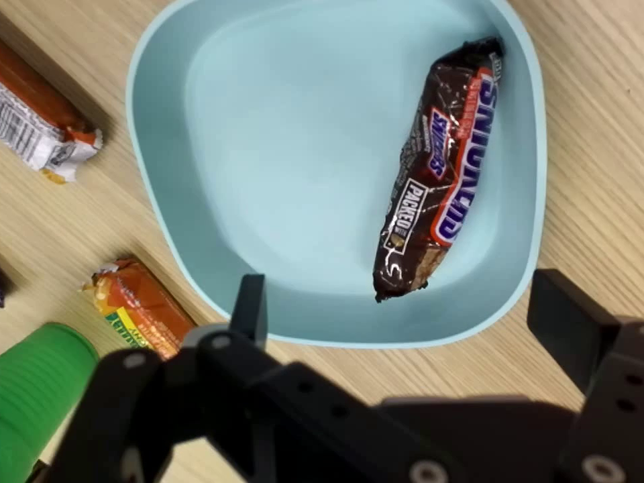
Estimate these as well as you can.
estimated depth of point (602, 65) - 20 centimetres.
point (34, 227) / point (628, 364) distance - 35 centimetres.
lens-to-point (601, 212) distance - 23 centimetres.
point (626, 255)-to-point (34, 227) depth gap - 9 centimetres.
